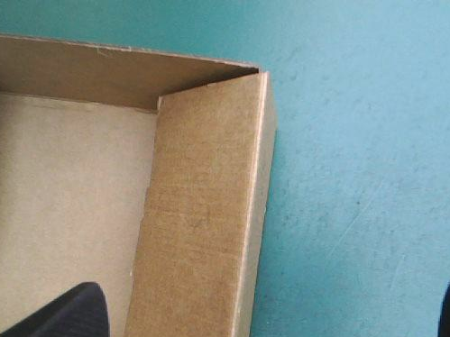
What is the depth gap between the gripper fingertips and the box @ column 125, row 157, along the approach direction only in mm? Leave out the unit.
220

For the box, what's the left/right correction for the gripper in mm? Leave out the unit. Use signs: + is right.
-107

